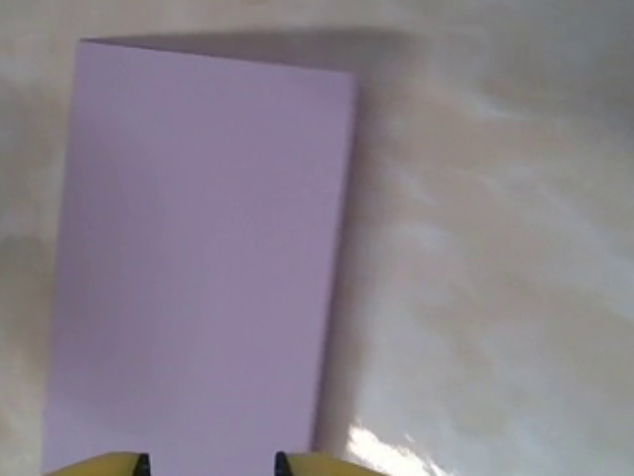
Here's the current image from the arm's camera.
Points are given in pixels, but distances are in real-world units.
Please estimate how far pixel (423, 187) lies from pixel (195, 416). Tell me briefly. That's roughly 9.1 cm.
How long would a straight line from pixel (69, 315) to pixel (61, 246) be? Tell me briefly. Just about 2.2 cm.
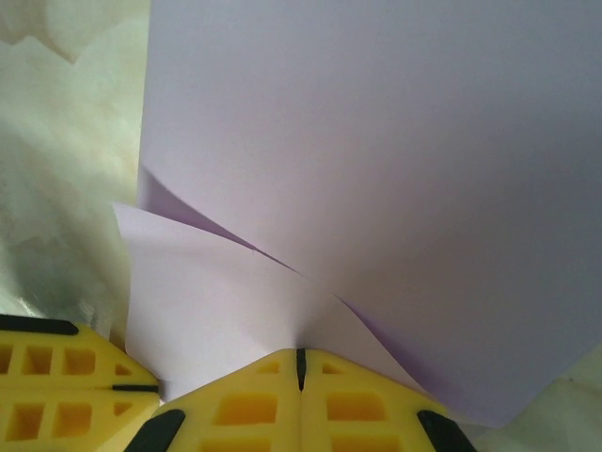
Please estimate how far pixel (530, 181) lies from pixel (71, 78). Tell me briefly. That's roughly 10.9 cm.
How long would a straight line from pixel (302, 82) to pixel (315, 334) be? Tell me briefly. Just about 5.6 cm.
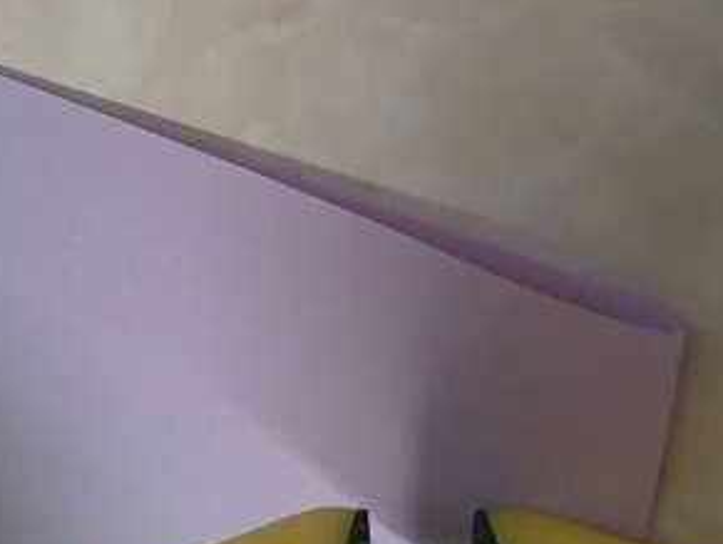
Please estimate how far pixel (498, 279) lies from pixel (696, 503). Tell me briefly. That's roughly 2.5 cm.
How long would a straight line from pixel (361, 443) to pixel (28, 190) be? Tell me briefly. Just about 5.2 cm.
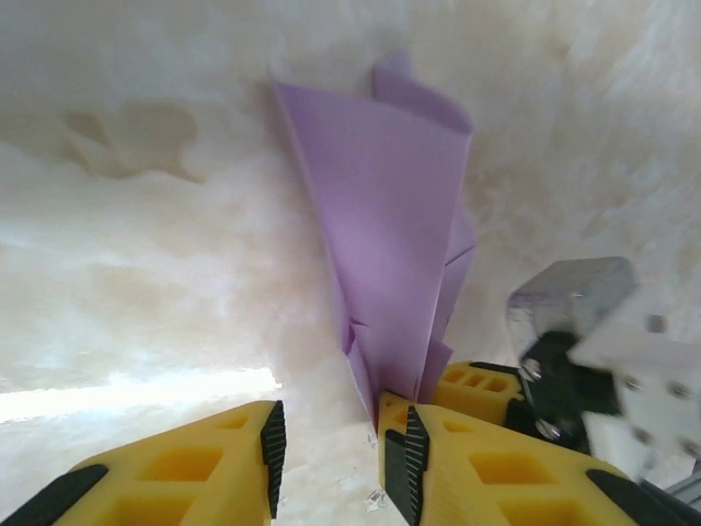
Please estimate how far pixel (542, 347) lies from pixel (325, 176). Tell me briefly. That's roughly 10.2 cm.
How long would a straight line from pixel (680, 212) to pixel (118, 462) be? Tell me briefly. Just about 41.3 cm.
